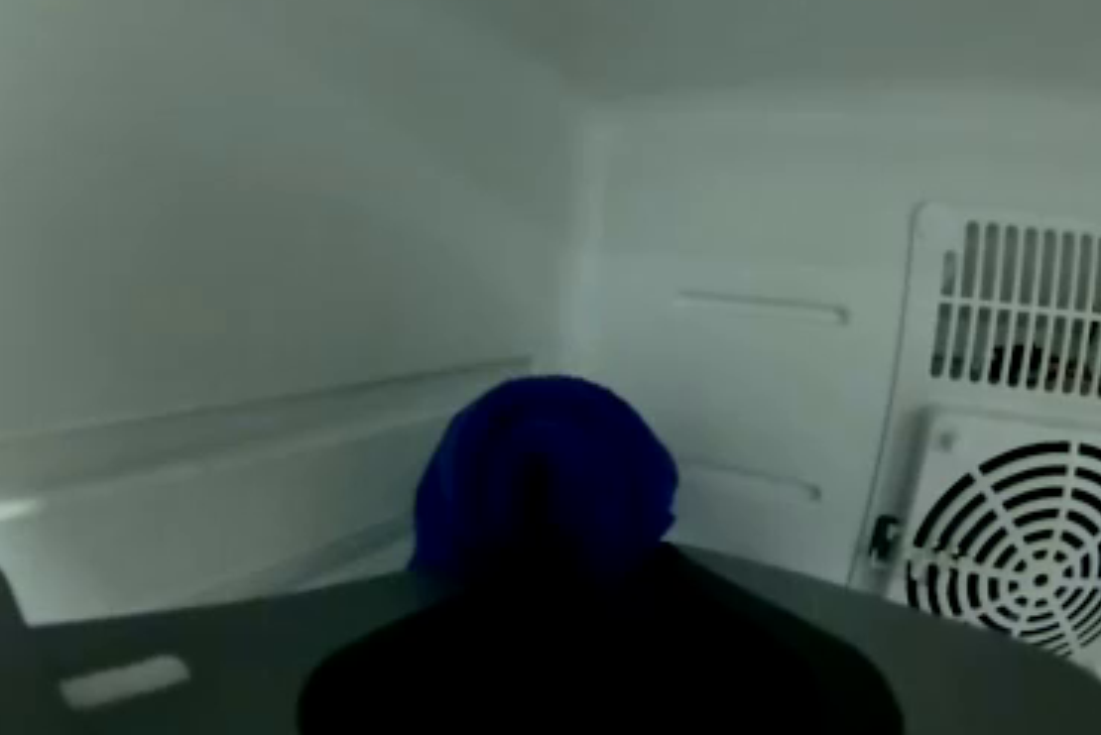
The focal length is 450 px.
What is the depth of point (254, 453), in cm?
7.9
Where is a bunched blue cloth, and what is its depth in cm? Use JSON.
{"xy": [537, 459], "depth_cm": 9.8}
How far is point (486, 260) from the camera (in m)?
0.136
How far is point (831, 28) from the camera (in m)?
0.097
